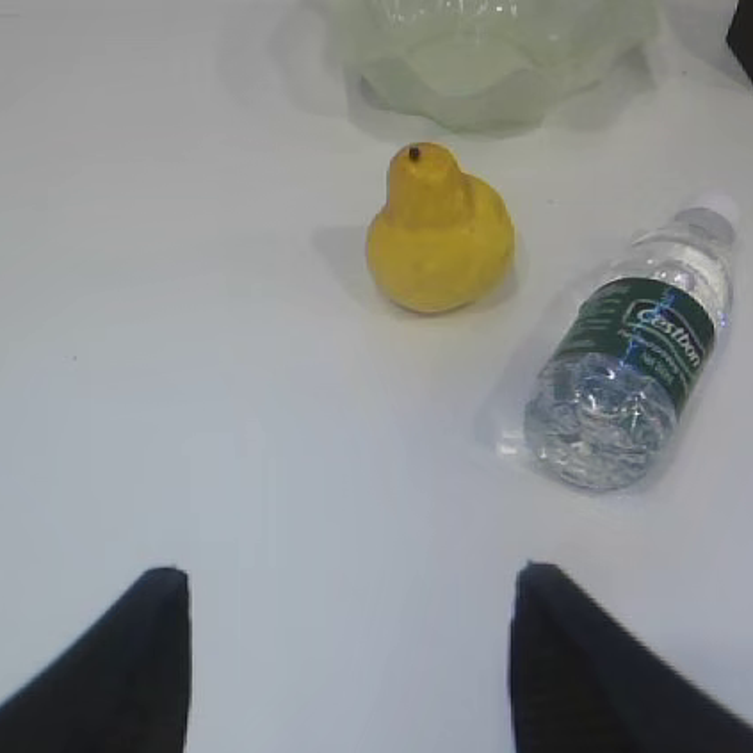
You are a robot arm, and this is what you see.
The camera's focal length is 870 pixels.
<question>If you convert top-origin pixel y to y-up coordinates using y' = height - y, which has the larger y', the yellow pear or the bottle at (620,378)?</question>
<answer>the yellow pear</answer>
<question>Suppose the bottle at (620,378) leans over sideways onto the yellow pear. Which side of the bottle at (620,378) should be propped, left or right, camera's view?</question>
<answer>left</answer>
<question>After turning the image a quarter turn clockwise, would the yellow pear sit below or above the bottle at (620,378)?</question>
<answer>above</answer>
<question>Ranked by vertical place in the image, with rank 1 nearest the top edge, which of the yellow pear or the bottle at (620,378) has the higher-numbered rank?</question>
<answer>the bottle</answer>
